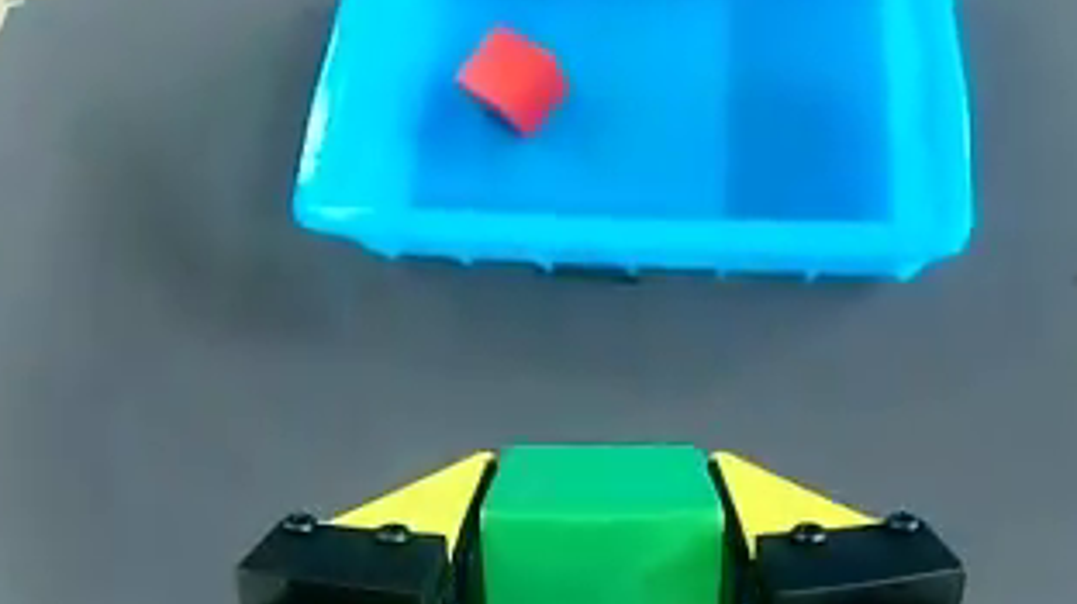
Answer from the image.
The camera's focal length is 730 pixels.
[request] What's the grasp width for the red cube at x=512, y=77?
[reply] 4.0cm
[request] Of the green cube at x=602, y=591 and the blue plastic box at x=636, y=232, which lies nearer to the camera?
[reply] the green cube
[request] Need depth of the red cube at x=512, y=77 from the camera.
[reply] 28.7cm
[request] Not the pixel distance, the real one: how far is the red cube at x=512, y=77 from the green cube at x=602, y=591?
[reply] 22.7cm
